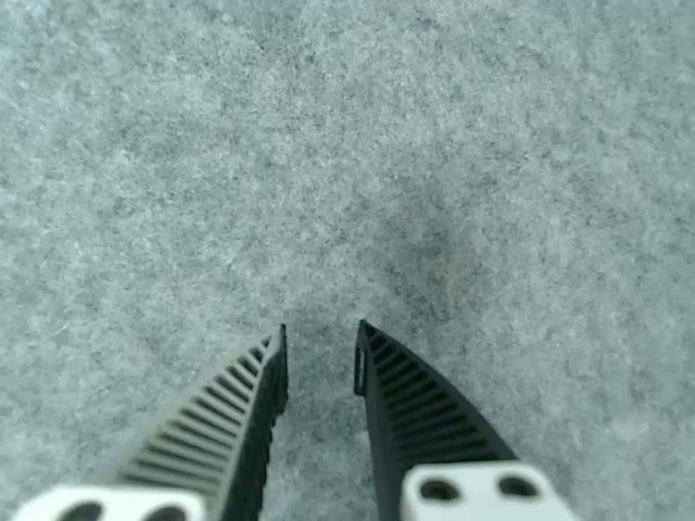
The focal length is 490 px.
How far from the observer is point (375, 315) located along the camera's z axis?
5.85 inches

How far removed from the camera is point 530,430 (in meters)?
0.157

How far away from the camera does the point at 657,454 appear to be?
16.5cm

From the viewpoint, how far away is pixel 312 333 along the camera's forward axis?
14.4 cm

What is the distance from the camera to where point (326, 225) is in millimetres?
147

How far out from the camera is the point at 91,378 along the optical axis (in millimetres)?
130

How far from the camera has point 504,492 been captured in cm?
7.5

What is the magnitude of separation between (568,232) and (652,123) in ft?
0.162

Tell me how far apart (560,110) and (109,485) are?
16.3cm

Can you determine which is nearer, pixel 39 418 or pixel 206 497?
pixel 206 497

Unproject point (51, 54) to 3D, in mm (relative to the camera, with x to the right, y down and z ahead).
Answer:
(-76, -54, 133)

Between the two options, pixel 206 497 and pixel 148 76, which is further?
pixel 148 76

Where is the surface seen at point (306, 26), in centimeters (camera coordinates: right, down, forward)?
(-0.9, -6.9, 15.0)

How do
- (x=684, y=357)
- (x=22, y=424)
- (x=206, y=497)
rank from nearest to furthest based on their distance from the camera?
(x=206, y=497)
(x=22, y=424)
(x=684, y=357)

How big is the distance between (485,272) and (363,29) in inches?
3.35

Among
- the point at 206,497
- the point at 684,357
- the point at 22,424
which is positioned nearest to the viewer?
the point at 206,497

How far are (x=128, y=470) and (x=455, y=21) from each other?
0.153 meters

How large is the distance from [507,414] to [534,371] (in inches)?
0.63

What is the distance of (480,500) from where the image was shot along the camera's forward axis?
0.069m

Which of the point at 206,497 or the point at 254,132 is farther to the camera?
the point at 254,132

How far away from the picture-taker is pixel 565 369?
160 mm

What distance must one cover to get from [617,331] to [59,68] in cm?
18.6

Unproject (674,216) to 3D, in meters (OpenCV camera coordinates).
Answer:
(0.114, -0.013, 0.167)
